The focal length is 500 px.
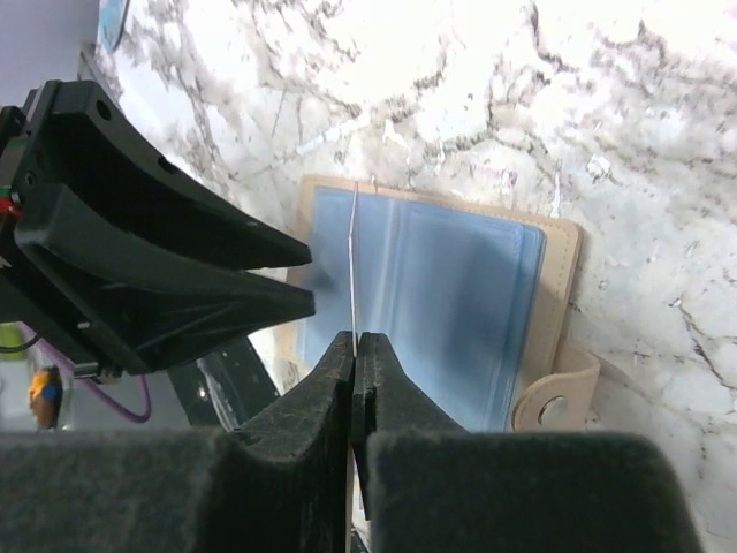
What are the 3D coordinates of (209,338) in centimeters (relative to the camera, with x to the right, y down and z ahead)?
(-7.3, 2.8, 23.0)

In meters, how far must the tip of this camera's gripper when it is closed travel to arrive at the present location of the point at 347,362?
0.034

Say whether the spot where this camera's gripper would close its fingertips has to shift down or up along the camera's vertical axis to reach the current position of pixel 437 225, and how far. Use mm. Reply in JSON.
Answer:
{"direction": "up", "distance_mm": 40}

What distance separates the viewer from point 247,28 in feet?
1.056

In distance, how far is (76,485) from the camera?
3.2cm

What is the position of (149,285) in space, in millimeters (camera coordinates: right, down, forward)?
(-78, 3, 180)

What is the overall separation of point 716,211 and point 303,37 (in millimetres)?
225

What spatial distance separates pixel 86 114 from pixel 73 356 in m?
0.097

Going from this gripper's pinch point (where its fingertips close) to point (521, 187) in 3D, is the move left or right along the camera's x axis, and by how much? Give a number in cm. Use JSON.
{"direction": "right", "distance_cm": 5.8}

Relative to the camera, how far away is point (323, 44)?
10.39 inches

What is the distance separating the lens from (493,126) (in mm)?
188

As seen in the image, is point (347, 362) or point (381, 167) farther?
point (381, 167)

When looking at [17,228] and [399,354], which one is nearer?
[17,228]

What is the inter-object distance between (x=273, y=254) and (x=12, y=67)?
552 millimetres

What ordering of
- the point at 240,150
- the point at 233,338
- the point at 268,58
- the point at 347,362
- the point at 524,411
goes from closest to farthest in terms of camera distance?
1. the point at 347,362
2. the point at 524,411
3. the point at 233,338
4. the point at 268,58
5. the point at 240,150

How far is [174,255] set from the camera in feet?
0.633

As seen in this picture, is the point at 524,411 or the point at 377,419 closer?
the point at 377,419

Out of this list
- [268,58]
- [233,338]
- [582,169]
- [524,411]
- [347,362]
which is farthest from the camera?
[268,58]

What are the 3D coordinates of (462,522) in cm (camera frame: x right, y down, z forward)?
(0.6, 1.5, 3.0)

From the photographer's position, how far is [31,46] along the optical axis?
0.583m

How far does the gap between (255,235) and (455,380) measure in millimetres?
111

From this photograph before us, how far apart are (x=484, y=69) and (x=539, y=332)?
0.101 meters

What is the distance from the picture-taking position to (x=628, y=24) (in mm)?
150

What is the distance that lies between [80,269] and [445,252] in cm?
13.2

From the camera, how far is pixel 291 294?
226 mm

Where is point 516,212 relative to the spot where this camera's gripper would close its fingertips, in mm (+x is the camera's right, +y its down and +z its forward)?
(56, -43, 32)

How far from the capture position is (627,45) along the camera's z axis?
0.151 metres
